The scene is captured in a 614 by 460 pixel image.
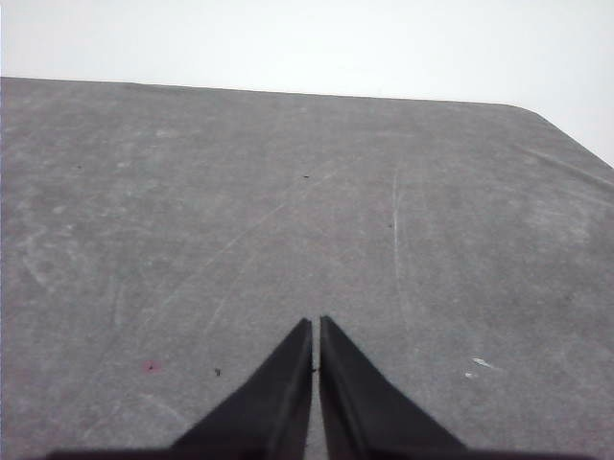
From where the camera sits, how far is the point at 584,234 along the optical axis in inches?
15.81

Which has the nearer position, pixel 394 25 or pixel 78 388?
pixel 78 388

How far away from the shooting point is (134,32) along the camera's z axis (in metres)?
0.64

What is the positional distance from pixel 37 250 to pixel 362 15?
0.53 metres

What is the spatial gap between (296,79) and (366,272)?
45.0cm

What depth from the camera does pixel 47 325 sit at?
0.866ft

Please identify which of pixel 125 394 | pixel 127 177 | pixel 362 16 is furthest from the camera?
pixel 362 16

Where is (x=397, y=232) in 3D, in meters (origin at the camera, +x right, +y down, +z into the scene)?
(0.072, 0.003, 0.379)

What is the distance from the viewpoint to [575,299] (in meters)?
0.32

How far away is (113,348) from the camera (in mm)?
253

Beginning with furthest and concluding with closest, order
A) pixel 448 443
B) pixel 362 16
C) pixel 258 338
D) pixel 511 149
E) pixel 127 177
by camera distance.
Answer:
pixel 362 16 → pixel 511 149 → pixel 127 177 → pixel 258 338 → pixel 448 443

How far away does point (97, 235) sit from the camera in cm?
34.3

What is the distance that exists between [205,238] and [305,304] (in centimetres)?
10.8

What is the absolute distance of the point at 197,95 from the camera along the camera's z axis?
651 millimetres

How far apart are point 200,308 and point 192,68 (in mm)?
497

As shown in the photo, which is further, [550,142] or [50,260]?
[550,142]

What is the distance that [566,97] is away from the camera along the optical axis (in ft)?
2.35

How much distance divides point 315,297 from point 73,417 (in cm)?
15.5

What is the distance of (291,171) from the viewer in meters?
0.46

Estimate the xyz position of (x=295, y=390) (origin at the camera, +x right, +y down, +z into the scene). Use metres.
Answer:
(-0.004, 0.031, 0.084)

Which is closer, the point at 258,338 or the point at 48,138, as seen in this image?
the point at 258,338

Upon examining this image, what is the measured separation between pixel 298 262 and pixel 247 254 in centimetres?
4.0

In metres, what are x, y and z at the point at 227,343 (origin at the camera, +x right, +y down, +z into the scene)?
(-0.053, 0.070, 0.263)
